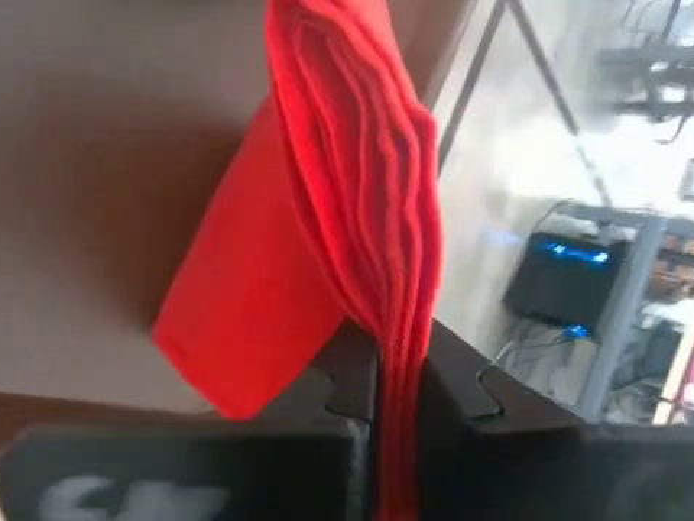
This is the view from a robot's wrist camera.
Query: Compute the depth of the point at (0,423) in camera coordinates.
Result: Somewhere near 17.8 centimeters.
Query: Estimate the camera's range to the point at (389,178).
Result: Its depth is about 8.9 centimeters.
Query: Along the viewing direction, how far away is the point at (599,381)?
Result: It's roughly 284.4 centimeters from the lens.
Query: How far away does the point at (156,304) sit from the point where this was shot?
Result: 21.7 centimeters, roughly.
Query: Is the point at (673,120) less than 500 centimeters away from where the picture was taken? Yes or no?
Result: Yes.
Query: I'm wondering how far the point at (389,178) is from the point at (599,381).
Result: About 322.5 centimeters, straight-line.
